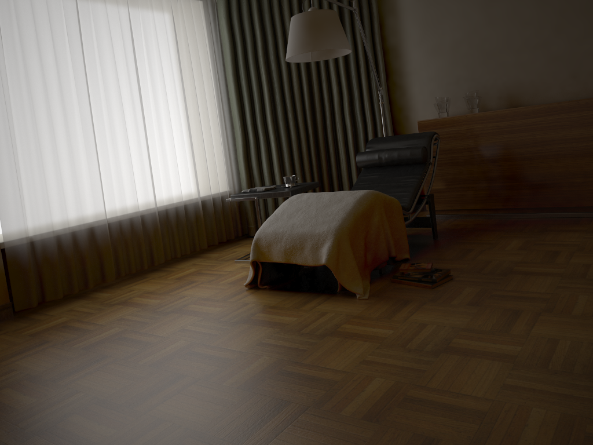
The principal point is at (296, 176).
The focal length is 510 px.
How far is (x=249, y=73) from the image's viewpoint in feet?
15.6

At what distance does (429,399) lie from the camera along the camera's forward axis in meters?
1.64

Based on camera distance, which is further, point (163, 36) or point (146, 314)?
point (163, 36)

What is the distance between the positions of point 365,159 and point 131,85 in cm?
190

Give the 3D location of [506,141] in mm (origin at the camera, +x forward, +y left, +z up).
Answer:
(4162, -1708, 283)

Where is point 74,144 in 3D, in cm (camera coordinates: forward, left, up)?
(353, 153, 22)

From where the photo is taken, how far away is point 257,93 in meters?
4.73

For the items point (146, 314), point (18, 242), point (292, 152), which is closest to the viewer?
point (146, 314)

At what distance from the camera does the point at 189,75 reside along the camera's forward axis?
442 cm

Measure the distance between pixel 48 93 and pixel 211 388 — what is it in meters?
2.40

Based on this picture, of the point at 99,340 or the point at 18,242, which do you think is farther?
the point at 18,242

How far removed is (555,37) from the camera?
4246mm

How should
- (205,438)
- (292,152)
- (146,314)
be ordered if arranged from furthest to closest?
(292,152)
(146,314)
(205,438)

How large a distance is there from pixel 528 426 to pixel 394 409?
385 mm

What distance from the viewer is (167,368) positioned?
214 cm

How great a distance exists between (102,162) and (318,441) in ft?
9.16

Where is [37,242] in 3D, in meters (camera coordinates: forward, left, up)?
(3.28, 1.66, -0.42)

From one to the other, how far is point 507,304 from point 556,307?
204mm

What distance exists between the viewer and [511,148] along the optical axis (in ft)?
13.6

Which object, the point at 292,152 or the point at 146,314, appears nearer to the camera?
the point at 146,314

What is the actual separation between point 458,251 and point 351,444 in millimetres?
2158

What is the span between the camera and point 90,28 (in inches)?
144

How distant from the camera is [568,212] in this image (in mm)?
3991
